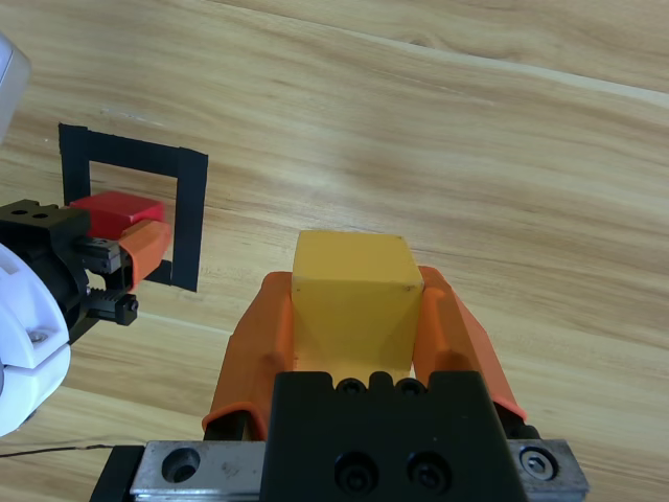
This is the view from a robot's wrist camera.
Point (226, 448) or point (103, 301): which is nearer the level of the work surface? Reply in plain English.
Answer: Of point (226, 448) and point (103, 301), point (103, 301) is lower.
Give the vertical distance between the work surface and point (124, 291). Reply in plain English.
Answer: Point (124, 291) is 7.9 centimeters above the work surface.
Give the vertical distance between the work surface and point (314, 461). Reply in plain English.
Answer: Point (314, 461) is 21.6 centimeters above the work surface.
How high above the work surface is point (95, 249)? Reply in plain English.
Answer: Relative to the work surface, the height of point (95, 249) is 8.9 centimeters.
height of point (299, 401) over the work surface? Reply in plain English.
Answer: Point (299, 401) is 20.4 centimeters above the work surface.
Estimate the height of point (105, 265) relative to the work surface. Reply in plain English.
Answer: Point (105, 265) is 8.6 centimeters above the work surface.
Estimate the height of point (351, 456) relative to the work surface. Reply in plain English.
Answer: Relative to the work surface, the height of point (351, 456) is 21.4 centimeters.
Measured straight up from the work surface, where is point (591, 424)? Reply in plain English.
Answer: Relative to the work surface, the height of point (591, 424) is 0.0 centimeters.
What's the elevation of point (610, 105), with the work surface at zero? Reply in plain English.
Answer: Relative to the work surface, the height of point (610, 105) is 0.0 centimeters.
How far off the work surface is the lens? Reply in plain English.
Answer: The camera is 26.5 centimeters above the work surface.
